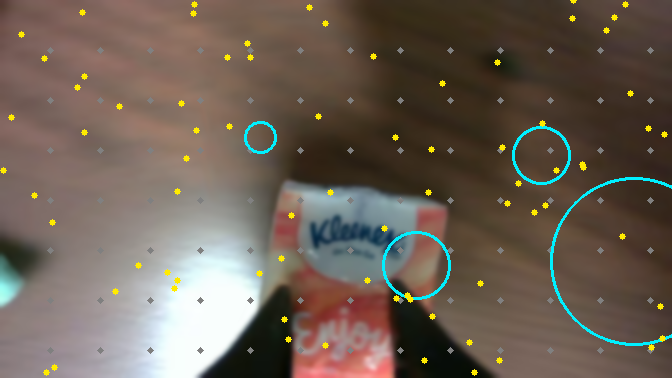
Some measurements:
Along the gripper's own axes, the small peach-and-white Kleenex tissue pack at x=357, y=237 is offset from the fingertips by 0.6 cm to the right, 2.5 cm up and 0.1 cm back.
